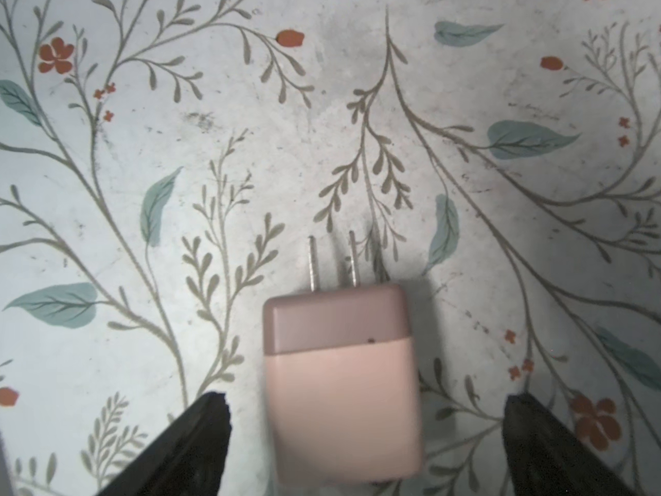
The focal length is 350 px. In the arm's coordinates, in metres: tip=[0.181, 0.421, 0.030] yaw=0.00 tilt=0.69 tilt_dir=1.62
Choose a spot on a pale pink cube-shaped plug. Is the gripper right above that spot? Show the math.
Pale pink cube-shaped plug: at (343, 391)
Spot straight below the gripper: (376, 413)
Error right in the picture ≈ -0.009 m
Error up in the picture ≈ 0.006 m
Picture right, in the arm's axes = (cos(yaw), sin(yaw)) = (cos(0.00), sin(0.00)) = (1.000, 0.000)
Picture up, in the arm's axes = (-sin(yaw), cos(yaw)) = (0.000, 1.000)
Move = error right * picture right + error up * picture up = -0.009 * (1.000, 0.000) + 0.006 * (0.000, 1.000) = (-0.009, 0.006) m
Target = tip + move = (0.181, 0.421) + (-0.009, 0.006) = (0.172, 0.427) m
Length of the move = sqrt((-0.009)^2 + 0.006^2) = 0.011 m
Lined up (within 0.02 m)? 0.011 < 0.02, so yes
